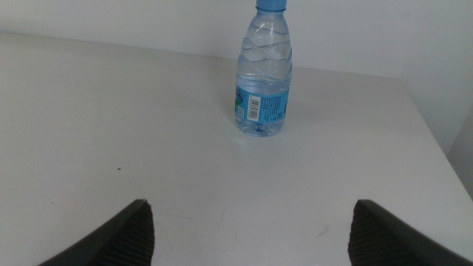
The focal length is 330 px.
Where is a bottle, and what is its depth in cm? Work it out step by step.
Position in the image: (264, 63)
Endpoints: (238, 66), (291, 69)
Size in pixels = sqrt((291 - 238)**2 + (69 - 66)**2) = 53 px
Physical size ~ 6.2 cm
Depth = focal length * physical size / size in pixels = 330 * 6.2 / 53 = 38.6 cm
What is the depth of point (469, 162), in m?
0.602
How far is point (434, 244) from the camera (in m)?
0.085
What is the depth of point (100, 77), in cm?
53.5
